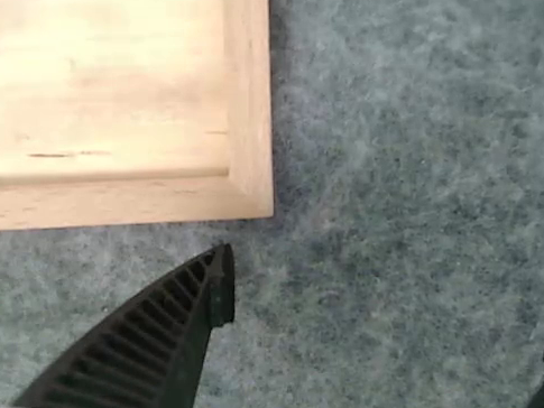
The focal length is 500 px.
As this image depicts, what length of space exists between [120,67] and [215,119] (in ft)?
0.087

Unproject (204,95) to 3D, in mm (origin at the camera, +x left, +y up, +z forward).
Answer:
(17, 27, 127)

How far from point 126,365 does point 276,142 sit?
6.6 centimetres

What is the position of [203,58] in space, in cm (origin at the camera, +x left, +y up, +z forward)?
(1.7, 3.6, 12.5)

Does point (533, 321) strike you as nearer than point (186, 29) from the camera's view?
No

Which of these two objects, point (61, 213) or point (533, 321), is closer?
point (61, 213)

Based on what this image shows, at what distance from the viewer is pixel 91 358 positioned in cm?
8.8

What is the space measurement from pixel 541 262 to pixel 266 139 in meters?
0.087

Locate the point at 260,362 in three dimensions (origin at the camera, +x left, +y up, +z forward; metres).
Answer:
(0.003, -0.043, 0.141)

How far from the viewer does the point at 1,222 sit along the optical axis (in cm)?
11.8

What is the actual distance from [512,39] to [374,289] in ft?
0.247

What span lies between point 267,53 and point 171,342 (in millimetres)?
67

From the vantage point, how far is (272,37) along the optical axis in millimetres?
126

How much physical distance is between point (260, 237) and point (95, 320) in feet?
0.159

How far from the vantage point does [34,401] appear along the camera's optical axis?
0.077m

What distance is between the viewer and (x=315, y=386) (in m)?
0.144

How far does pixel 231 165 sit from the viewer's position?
128 millimetres

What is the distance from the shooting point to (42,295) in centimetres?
13.2

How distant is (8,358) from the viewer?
133 millimetres

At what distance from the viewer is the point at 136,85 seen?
0.125 meters
